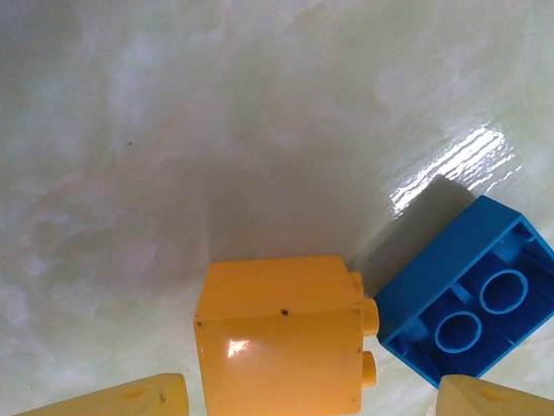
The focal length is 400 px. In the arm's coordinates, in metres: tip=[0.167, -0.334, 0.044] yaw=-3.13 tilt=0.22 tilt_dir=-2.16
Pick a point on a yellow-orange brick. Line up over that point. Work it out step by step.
Yellow-orange brick: at (281, 341)
Spot straight below the gripper: (311, 368)
Offset right in the picture: about -0.007 m
Offset up in the picture: about 0.008 m
Picture right, in the arm's axes = (cos(yaw), sin(yaw)) = (cos(-3.13), sin(-3.13)) = (-1.000, -0.012)
Picture up, in the arm's axes = (-sin(yaw), cos(yaw)) = (0.012, -1.000)
Move = offset right * picture right + offset up * picture up = -0.007 * (-1.000, -0.012) + 0.008 * (0.012, -1.000) = (0.007, -0.008) m
Target = tip + move = (0.167, -0.334) + (0.007, -0.008) = (0.174, -0.342) m
Distance to move = sqrt(0.007^2 + (-0.008)^2) = 0.011 m
Lined up before the move (within 0.02 m)? 0.011 < 0.02, so yes
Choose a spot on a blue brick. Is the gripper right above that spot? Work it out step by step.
Blue brick: at (479, 295)
Spot straight below the gripper: (311, 368)
Offset right in the picture: about 0.045 m
Offset up in the picture: about 0.012 m
Picture right, in the arm's axes = (cos(yaw), sin(yaw)) = (cos(-3.13), sin(-3.13)) = (-1.000, -0.012)
Picture up, in the arm's axes = (-sin(yaw), cos(yaw)) = (0.012, -1.000)
Move = offset right * picture right + offset up * picture up = 0.045 * (-1.000, -0.012) + 0.012 * (0.012, -1.000) = (-0.045, -0.013) m
Target = tip + move = (0.167, -0.334) + (-0.045, -0.013) = (0.122, -0.347) m
Distance to move = sqrt((-0.045)^2 + (-0.013)^2) = 0.047 m
Lined up (within 0.02 m)? 0.047 >= 0.02, so no
